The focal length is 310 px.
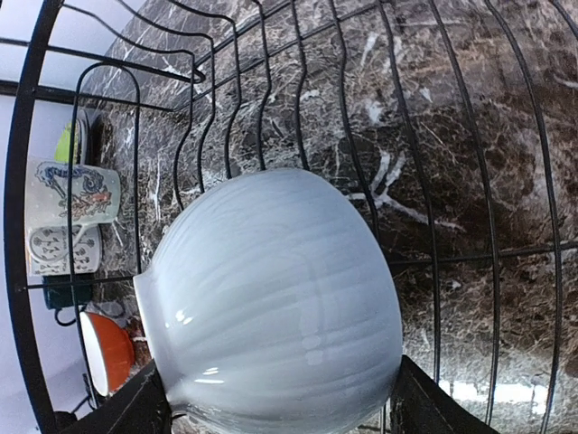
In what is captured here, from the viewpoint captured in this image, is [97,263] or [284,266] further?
[97,263]

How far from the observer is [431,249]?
138mm

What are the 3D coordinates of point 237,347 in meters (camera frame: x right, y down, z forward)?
(-0.011, 0.033, 0.075)

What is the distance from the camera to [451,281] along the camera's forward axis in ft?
0.431

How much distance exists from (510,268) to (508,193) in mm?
34

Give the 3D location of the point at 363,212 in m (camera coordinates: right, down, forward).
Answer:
(0.045, -0.003, 0.162)

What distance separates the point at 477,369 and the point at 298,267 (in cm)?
11.8

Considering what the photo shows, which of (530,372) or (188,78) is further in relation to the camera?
(188,78)

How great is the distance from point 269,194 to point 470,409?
148mm

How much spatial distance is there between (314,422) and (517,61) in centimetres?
17.2

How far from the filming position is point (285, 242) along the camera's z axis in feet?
0.267

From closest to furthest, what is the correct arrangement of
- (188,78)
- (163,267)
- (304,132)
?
1. (163,267)
2. (304,132)
3. (188,78)

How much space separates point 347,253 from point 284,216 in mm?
20

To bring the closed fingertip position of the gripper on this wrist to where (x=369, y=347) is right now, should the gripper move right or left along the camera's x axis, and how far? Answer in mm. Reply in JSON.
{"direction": "right", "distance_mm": 24}

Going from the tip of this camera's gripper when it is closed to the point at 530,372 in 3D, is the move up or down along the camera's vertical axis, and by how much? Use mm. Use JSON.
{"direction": "down", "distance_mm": 22}

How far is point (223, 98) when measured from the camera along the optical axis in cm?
23.9

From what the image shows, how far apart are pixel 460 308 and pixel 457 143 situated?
79mm

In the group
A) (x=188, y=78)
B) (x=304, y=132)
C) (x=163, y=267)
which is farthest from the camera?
(x=188, y=78)

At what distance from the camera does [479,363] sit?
0.388ft

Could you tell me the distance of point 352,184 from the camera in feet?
0.547

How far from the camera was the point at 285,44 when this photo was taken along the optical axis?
197 mm

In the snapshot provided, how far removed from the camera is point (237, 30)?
0.757 feet

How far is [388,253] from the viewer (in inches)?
6.03

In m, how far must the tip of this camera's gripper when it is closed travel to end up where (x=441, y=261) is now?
0.093

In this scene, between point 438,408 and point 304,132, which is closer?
point 438,408

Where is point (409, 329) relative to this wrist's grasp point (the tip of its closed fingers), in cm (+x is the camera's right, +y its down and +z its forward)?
(6.6, 0.6, 5.0)

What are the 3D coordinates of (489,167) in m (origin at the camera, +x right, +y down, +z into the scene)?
(0.096, -0.023, 0.120)
